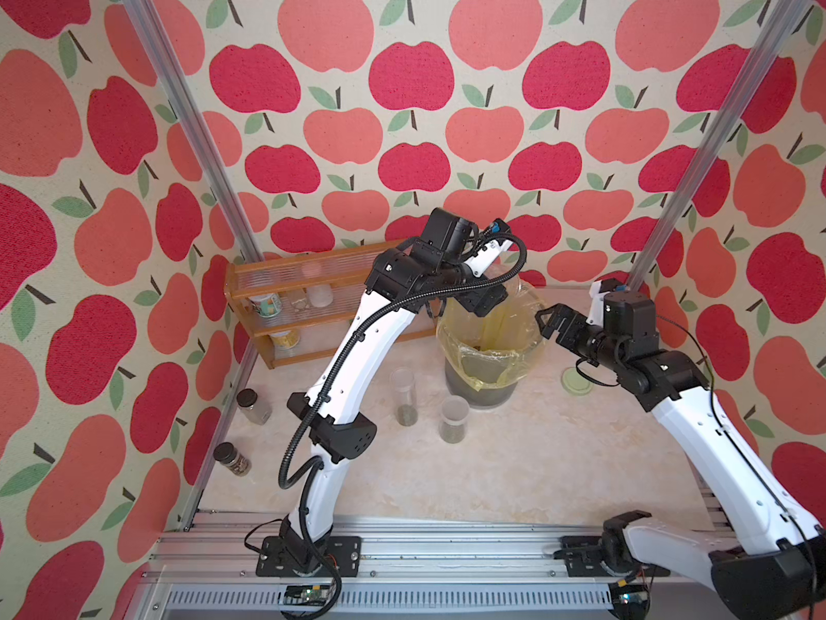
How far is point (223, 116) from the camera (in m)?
0.865
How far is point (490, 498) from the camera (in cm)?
83.0
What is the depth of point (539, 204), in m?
1.055
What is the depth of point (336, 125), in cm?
88.6
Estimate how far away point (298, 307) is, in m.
0.953
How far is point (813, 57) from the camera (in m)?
0.675
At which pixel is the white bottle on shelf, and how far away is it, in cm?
(319, 293), 96.7 cm
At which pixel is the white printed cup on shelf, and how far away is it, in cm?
(267, 306), 93.0 cm
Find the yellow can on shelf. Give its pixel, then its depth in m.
(285, 343), 1.044 m
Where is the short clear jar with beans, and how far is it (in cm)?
(454, 420), 82.7 cm
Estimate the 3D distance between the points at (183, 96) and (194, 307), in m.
0.456
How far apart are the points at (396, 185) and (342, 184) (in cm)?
14.3
